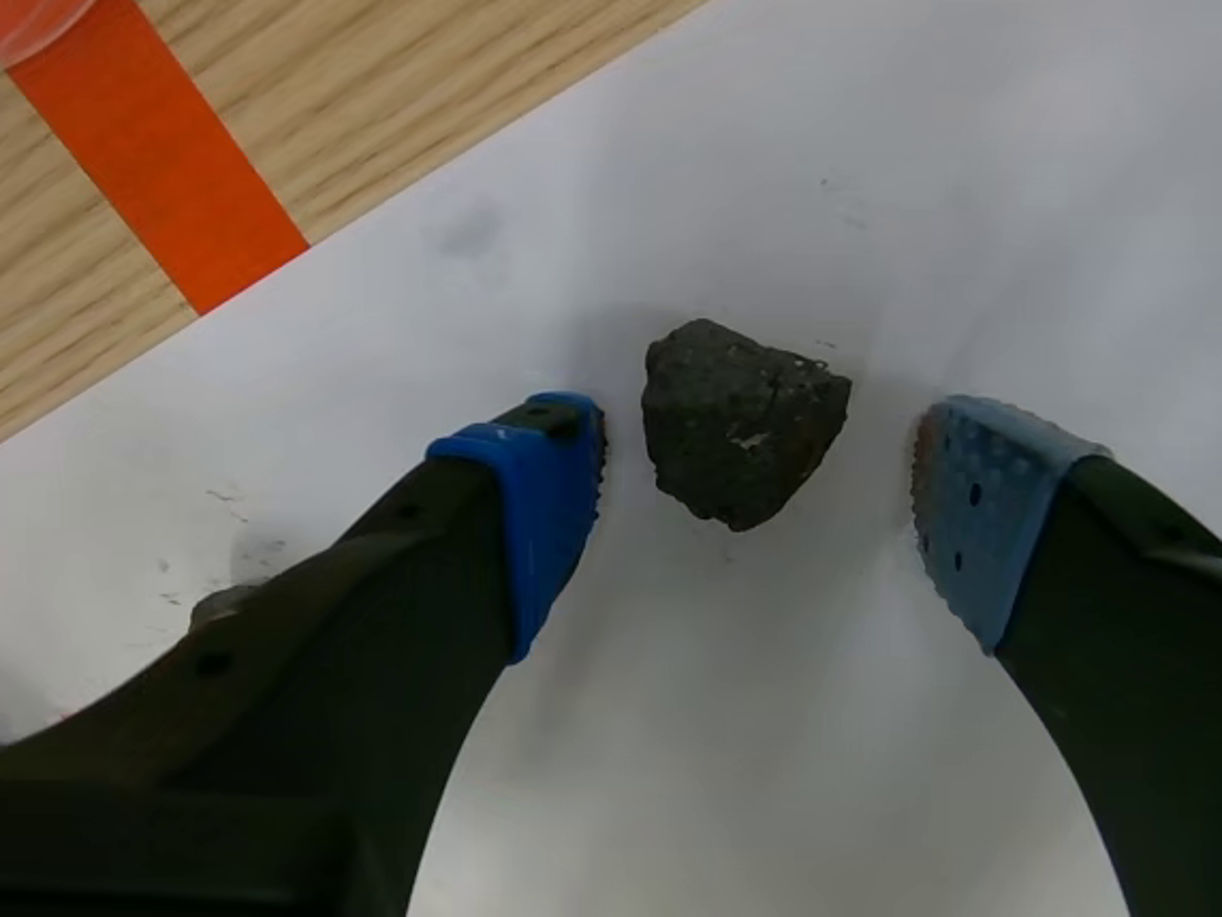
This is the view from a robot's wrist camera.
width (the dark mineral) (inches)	0.9
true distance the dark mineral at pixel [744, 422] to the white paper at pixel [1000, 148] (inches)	1.8
